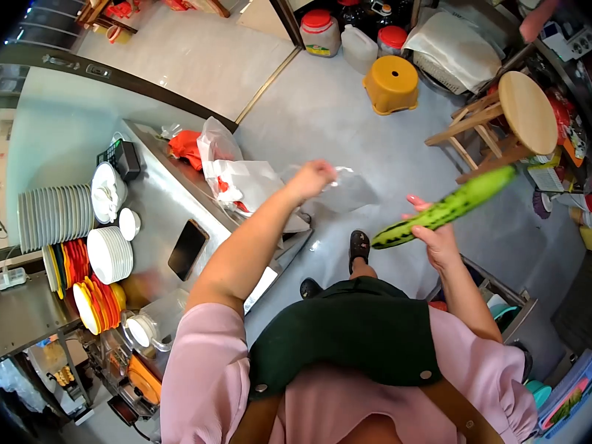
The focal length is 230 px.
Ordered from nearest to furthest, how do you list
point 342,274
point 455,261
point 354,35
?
point 455,261
point 354,35
point 342,274

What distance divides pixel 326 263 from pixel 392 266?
37.9cm

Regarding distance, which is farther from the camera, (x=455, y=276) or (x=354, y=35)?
(x=354, y=35)

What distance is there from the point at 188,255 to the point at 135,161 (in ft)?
1.17

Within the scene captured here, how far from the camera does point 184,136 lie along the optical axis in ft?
2.33

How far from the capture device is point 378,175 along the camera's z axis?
3.831 ft

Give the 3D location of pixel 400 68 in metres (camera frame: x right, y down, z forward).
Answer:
(0.495, -0.745, 0.823)

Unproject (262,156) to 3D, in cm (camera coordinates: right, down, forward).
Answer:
(-20.1, -38.8, 130.9)

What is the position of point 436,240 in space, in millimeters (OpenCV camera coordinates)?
(221, 29, 309)

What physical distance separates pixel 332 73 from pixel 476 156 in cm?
97.0

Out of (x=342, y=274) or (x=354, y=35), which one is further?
(x=342, y=274)

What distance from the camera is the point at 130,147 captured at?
1.868 feet

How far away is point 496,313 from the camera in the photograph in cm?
52.5

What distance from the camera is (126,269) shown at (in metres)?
0.58

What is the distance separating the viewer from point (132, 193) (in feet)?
2.00

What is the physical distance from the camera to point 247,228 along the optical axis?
34.8 cm

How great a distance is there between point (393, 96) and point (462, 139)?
1.681ft

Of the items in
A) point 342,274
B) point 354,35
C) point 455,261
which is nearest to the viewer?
point 455,261

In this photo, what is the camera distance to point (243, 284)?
0.33m

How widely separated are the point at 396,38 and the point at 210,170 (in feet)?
3.52

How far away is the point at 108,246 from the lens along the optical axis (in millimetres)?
523

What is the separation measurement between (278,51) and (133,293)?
1.53 m
